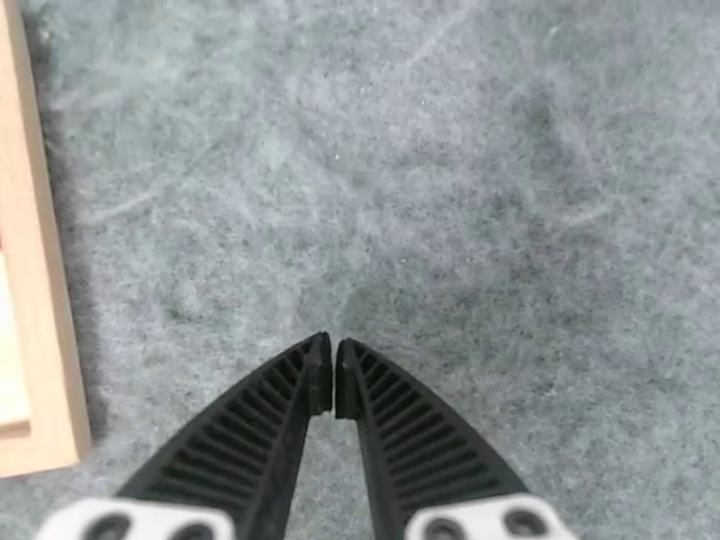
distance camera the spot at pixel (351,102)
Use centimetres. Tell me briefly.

Approximately 14.7 cm.

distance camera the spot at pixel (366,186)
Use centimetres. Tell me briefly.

Approximately 14.7 cm.

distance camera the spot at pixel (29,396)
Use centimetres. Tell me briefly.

Approximately 13.3 cm.

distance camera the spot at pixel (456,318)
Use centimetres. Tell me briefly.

Approximately 15.0 cm.

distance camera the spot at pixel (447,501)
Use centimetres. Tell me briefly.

Approximately 8.1 cm.

